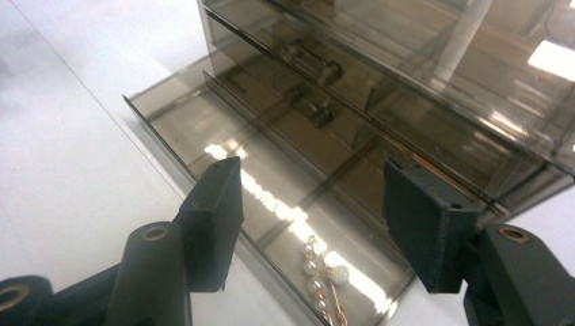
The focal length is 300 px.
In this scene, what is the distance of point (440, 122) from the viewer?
12.8 cm

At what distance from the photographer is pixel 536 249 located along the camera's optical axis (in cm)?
6.1

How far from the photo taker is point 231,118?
0.249 metres

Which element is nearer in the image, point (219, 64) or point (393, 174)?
point (393, 174)

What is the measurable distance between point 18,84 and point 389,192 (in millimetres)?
338

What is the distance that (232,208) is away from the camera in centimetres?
8.8

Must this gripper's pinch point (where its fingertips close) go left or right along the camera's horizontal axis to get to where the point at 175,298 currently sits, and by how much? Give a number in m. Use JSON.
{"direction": "left", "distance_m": 0.028}

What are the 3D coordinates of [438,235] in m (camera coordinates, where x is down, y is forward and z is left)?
(0.018, 0.072, -0.037)

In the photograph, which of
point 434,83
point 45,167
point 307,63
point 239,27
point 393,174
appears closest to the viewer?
point 393,174

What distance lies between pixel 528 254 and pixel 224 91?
0.798 ft

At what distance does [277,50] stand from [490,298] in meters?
0.162

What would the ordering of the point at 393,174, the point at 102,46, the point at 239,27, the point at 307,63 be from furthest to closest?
1. the point at 102,46
2. the point at 239,27
3. the point at 307,63
4. the point at 393,174

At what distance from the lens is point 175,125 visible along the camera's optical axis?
0.244 m

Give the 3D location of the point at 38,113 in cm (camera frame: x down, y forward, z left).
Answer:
(-4.2, 25.0, 21.2)

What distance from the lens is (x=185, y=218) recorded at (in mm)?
70

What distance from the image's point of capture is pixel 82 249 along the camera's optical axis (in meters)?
0.187

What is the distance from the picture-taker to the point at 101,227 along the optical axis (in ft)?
0.639

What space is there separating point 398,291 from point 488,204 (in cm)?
7.6

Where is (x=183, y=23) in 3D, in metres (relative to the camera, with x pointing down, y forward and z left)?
(-0.153, 0.324, 0.114)

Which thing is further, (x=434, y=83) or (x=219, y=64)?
(x=219, y=64)

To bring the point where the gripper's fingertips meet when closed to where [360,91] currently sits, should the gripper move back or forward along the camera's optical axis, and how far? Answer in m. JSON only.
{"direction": "forward", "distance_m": 0.039}

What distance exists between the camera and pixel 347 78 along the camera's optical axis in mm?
151

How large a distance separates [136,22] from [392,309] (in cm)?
36.6

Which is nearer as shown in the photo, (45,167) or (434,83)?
(434,83)

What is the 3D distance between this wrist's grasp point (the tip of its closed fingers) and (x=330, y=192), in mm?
103

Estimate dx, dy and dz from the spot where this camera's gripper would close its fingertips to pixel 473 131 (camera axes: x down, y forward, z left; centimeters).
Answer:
(-1.9, 0.6, -6.7)

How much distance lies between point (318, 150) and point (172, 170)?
0.364 feet
